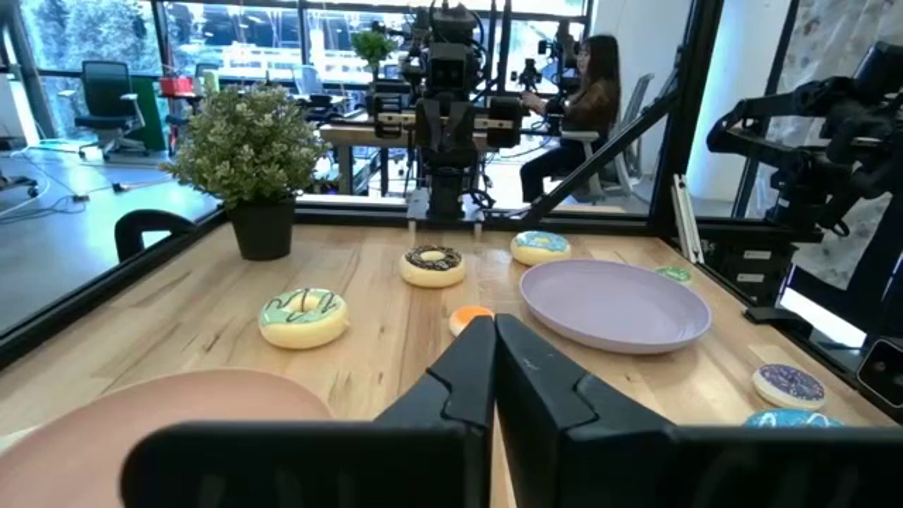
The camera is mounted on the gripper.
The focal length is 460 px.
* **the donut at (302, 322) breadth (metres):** 0.079
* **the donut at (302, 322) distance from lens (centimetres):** 40.6
